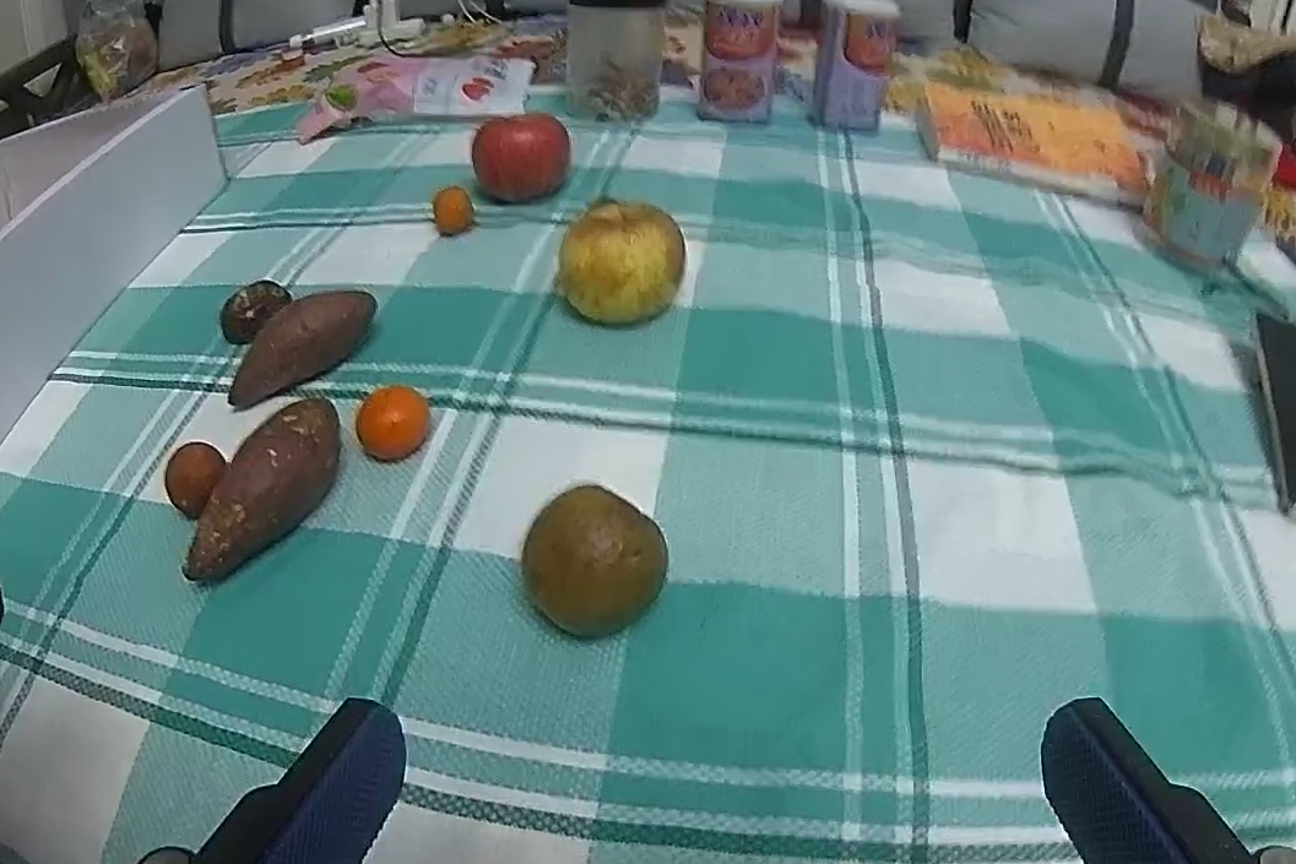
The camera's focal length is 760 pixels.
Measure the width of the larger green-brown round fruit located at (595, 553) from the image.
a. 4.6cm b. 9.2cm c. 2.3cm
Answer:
a
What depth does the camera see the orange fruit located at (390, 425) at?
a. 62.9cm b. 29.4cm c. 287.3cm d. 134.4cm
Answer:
b
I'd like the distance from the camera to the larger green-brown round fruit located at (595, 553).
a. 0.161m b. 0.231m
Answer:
b
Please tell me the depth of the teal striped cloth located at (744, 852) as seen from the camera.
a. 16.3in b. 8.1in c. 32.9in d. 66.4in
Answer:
b
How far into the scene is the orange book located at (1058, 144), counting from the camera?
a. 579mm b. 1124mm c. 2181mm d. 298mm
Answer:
a
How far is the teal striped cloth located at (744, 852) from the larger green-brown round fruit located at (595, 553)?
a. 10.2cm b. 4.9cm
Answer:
a
